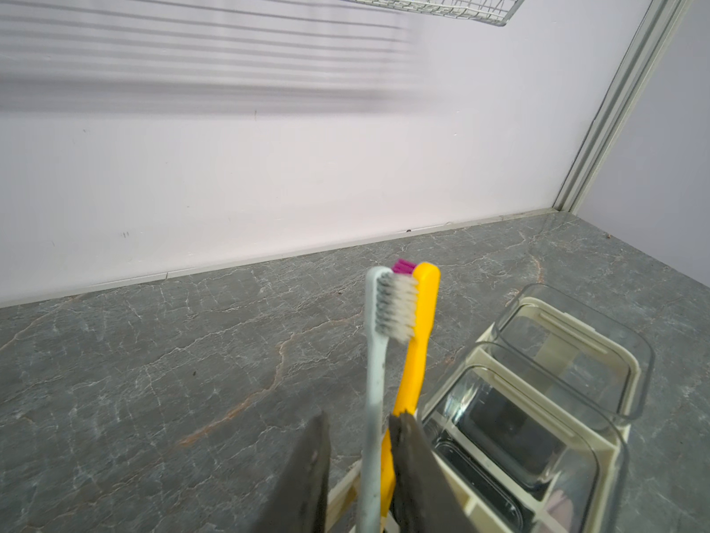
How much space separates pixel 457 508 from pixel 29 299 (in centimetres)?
44.3

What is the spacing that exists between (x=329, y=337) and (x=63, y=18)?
0.341 m

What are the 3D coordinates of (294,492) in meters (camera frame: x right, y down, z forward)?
(-0.013, 0.047, 0.067)

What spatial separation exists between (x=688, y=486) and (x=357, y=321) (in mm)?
288

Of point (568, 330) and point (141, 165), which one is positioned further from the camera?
point (141, 165)

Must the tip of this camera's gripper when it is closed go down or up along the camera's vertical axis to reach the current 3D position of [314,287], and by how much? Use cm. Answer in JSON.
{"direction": "up", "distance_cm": 2.6}

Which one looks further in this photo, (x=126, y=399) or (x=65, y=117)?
(x=65, y=117)

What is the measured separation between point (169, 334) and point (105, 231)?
0.475 ft

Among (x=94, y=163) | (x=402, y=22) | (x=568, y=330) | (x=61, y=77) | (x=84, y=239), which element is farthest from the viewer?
(x=402, y=22)

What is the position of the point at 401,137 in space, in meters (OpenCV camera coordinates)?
(0.066, -0.172, 0.423)

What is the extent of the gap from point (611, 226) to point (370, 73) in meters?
0.548

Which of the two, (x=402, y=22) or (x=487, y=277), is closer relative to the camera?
(x=402, y=22)

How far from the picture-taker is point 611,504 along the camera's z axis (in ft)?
0.411

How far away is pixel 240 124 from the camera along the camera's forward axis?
33.5 centimetres

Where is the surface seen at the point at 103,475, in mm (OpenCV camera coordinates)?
(-168, 130, 201)

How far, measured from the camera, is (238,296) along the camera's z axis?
1.111 feet

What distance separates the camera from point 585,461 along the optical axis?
14.8 centimetres

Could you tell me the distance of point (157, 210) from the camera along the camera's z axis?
344 millimetres

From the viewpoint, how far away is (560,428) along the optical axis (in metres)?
0.159

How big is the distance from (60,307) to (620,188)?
0.862 m

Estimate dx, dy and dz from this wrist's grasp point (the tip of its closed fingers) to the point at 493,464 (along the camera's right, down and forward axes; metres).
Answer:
(0.096, 0.080, 0.115)

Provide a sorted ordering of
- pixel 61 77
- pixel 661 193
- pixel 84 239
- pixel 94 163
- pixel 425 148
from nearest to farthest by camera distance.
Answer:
pixel 61 77, pixel 94 163, pixel 84 239, pixel 425 148, pixel 661 193

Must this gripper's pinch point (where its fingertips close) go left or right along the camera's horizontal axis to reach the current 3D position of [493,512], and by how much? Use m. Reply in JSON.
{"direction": "right", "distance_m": 0.050}

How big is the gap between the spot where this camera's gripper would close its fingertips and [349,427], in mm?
160

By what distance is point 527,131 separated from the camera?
514 millimetres

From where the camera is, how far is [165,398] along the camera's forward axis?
24.4cm

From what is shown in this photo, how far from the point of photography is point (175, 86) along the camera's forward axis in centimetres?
29.6
